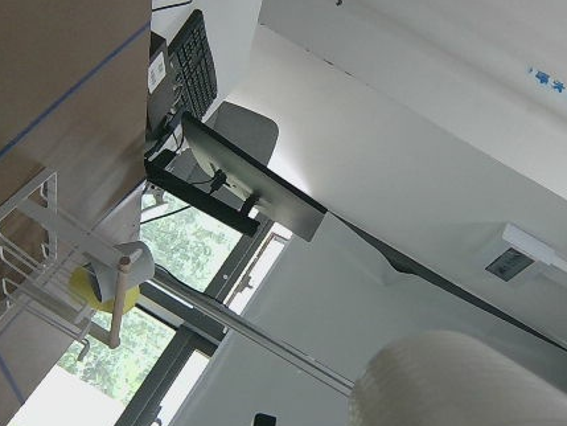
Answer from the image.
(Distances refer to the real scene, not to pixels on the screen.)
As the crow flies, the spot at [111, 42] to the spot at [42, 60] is 0.4 feet.
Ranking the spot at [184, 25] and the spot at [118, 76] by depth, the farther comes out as the spot at [184, 25].
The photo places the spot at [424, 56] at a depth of 8.4 feet.
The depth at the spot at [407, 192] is 9.2 feet.
